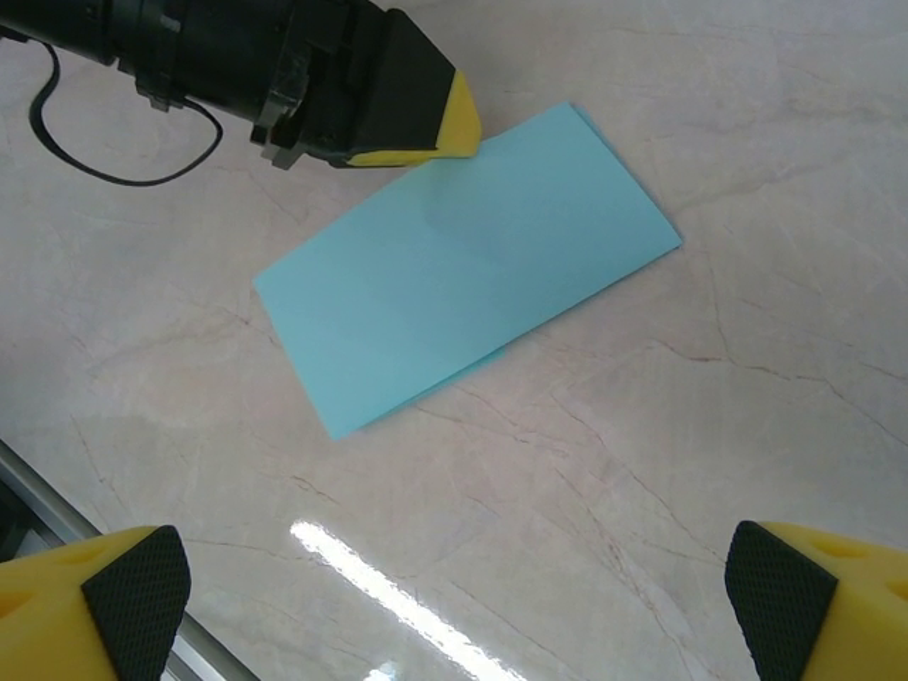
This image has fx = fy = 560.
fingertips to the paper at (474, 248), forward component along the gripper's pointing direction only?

Approx. 8.4 in.

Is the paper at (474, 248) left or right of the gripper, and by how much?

Right: 0.5 in.

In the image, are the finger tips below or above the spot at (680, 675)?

Above.

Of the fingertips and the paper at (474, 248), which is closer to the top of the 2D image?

The paper at (474, 248).

